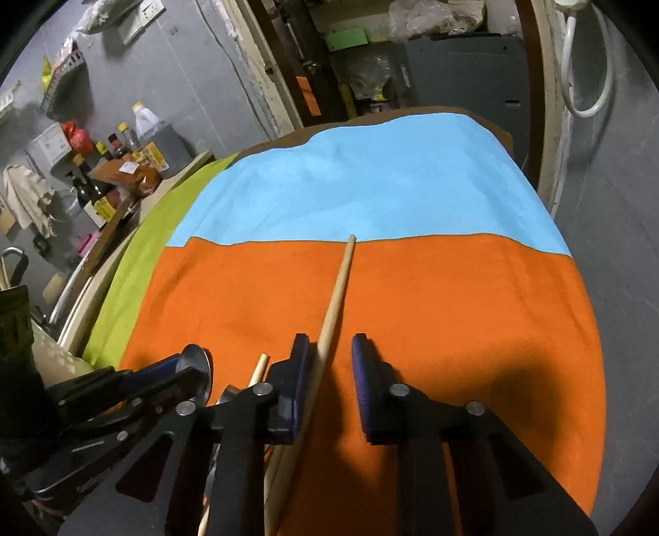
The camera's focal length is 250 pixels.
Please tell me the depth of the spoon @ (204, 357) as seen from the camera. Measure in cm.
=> 14.2 cm
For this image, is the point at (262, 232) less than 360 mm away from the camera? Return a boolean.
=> True
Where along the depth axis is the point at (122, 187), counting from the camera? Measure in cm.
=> 53.4 cm
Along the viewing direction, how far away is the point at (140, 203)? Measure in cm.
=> 52.7 cm
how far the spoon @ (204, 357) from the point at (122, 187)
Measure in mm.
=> 730 mm
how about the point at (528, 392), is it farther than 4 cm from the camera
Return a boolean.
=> True
